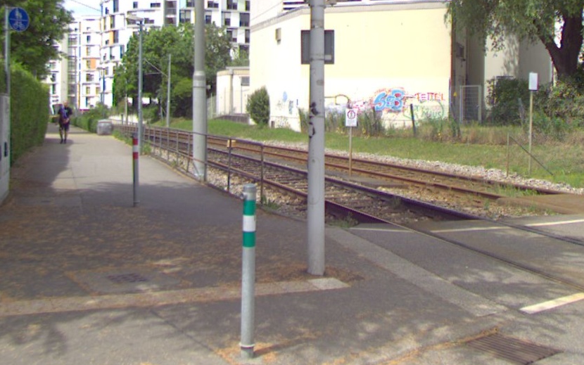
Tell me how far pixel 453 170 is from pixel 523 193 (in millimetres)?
5290

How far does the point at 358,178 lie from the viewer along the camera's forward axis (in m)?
16.3

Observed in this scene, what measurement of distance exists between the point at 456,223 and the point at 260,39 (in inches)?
1633

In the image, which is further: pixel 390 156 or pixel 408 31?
pixel 408 31

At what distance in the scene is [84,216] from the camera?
26.7ft

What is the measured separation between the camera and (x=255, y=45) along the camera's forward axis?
50.6 metres

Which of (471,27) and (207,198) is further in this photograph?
(471,27)

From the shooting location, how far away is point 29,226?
7.30 metres

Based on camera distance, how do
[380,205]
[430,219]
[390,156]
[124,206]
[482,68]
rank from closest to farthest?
[124,206] → [430,219] → [380,205] → [390,156] → [482,68]

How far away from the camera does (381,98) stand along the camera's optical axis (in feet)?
129

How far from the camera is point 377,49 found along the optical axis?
39256mm

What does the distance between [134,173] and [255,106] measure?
1369 inches

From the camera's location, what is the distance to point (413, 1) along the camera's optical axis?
3821cm

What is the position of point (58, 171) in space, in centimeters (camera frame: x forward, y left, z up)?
(1330, 447, 20)

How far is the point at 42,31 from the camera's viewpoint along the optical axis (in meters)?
39.6

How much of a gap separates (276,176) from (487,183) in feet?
16.7

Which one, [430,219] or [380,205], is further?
[380,205]

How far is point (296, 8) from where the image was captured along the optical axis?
137 ft

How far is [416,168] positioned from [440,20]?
20477mm

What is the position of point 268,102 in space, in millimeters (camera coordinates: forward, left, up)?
(47634, 1639, 5308)

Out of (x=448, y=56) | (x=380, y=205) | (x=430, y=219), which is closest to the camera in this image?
(x=430, y=219)

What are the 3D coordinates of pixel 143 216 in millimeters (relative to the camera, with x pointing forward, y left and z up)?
(8450, 1784, -384)

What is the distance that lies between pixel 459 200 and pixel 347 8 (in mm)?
28322
